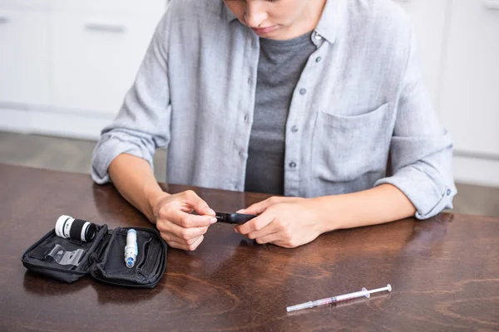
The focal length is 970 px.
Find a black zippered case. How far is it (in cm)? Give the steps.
Position in the image: (102, 258)
Opposite edges: (21, 258), (165, 258)
Size in the image = 165 − 21 = 144 px
Actual size ≈ 20.4 cm
Distance = focal length × actual size ÷ size in the image = 970 × 20.4 ÷ 144 = 137.4 cm
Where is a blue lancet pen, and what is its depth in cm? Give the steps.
Position in the image: (130, 248)
Opposite edges: (130, 268), (132, 229)
Size in the image = √((132 − 130)² + (268 − 229)²) = 39 px
Actual size ≈ 5.6 cm
Distance = focal length × actual size ÷ size in the image = 970 × 5.6 ÷ 39 = 139.3 cm
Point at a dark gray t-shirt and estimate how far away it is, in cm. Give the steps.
Position in the image: (273, 110)
Opposite edges: (258, 192), (286, 41)
Size in the image = √((286 − 258)² + (192 − 41)²) = 154 px
Actual size ≈ 28.1 cm
Distance = focal length × actual size ÷ size in the image = 970 × 28.1 ÷ 154 = 177.0 cm
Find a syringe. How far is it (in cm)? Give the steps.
Position in the image: (338, 299)
Opposite edges: (286, 310), (391, 287)
Size in the image = √((391 − 286)² + (310 − 287)²) = 107 px
Actual size ≈ 14.6 cm
Distance = focal length × actual size ÷ size in the image = 970 × 14.6 ÷ 107 = 132.4 cm
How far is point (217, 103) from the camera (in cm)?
178.4
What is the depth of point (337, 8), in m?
1.71
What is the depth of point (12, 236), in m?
1.44
